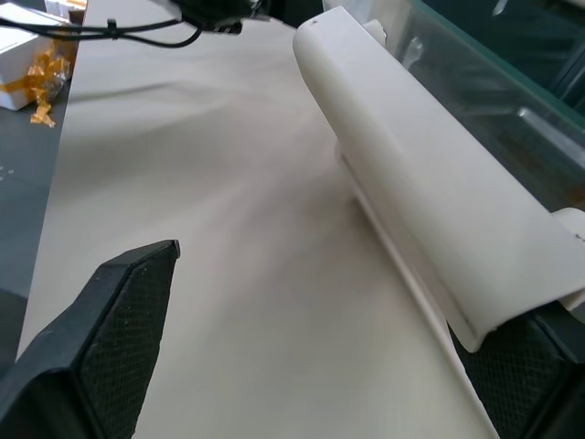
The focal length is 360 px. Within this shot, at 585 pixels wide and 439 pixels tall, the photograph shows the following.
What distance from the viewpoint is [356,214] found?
262 millimetres

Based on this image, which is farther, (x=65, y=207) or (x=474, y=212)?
(x=65, y=207)

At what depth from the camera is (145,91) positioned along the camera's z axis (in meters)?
0.330

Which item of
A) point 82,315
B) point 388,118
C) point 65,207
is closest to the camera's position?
point 82,315

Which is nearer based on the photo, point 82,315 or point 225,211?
point 82,315

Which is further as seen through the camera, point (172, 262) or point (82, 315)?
point (172, 262)

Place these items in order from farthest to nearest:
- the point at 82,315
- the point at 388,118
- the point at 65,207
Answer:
the point at 65,207 → the point at 388,118 → the point at 82,315

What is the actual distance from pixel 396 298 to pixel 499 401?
0.512 ft

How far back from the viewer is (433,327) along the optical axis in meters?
0.209

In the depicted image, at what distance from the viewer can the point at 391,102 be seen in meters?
0.096

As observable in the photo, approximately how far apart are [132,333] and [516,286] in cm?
7.3

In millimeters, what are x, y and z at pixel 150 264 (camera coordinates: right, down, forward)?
(-31, 10, 80)

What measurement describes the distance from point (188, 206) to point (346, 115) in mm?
173

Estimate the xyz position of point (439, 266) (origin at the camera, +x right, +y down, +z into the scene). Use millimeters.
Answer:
(31, 10, 75)

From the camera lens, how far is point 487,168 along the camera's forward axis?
79mm

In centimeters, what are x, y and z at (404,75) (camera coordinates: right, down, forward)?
(3.3, -4.1, 10.3)

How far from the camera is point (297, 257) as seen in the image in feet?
0.761

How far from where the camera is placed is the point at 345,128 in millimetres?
102

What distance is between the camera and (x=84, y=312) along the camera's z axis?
63mm

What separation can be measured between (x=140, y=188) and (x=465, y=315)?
23.4cm

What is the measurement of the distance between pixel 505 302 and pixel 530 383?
0.014 metres

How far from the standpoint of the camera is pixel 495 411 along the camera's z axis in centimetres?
7.0
